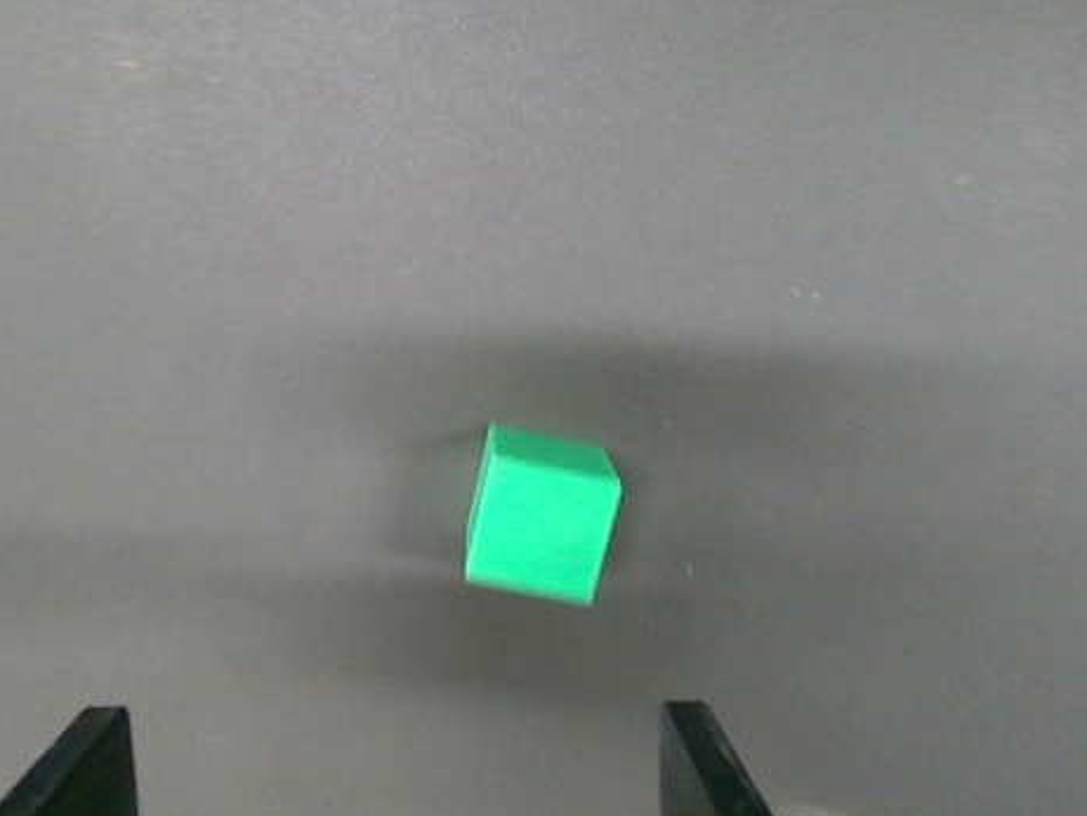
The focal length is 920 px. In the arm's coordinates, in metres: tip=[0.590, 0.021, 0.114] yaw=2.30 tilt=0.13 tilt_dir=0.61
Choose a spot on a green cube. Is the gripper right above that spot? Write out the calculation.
Green cube: at (548, 491)
Going straight down, the gripper lands at: (429, 540)
Gap right in the image ≈ 0.033 m
Gap up in the image ≈ 0.025 m
Image right, in the arm's axes = (cos(yaw), sin(yaw)) = (cos(2.30), sin(2.30)) = (-0.666, 0.746)
Image up, in the arm's axes = (-sin(yaw), cos(yaw)) = (-0.746, -0.666)
Move = gap right × image right + gap up × image up = 0.033 × (-0.666, 0.746) + 0.025 × (-0.746, -0.666) = (-0.041, 0.008) m
Goal = tip + move = (0.590, 0.021) + (-0.041, 0.008) = (0.549, 0.029) m
Length of the move = √((-0.041)² + 0.008²) = 0.042 m
Lined up (within 0.02 m)? 0.042 ≥ 0.02, so no
